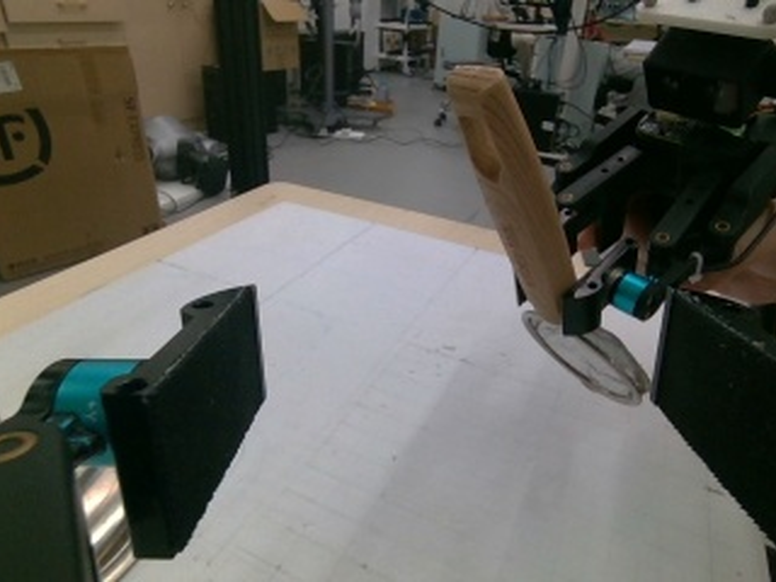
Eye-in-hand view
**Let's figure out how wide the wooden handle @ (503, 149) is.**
2 cm

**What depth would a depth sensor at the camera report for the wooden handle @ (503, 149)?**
14 cm

